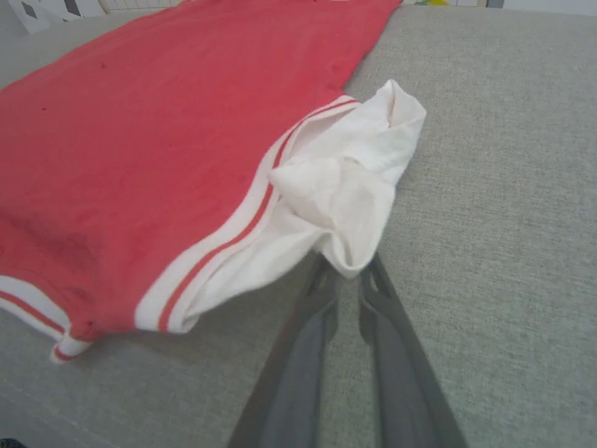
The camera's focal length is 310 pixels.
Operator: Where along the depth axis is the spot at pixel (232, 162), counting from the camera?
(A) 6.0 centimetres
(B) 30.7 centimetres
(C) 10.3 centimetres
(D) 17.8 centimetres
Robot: (D)
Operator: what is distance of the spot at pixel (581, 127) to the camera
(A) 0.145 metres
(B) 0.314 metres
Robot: (A)
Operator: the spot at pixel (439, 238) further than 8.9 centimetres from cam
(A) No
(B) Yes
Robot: (B)
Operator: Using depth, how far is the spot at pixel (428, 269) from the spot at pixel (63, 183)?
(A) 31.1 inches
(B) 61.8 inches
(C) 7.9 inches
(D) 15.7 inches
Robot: (C)
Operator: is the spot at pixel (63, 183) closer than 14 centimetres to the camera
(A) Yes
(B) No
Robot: (B)
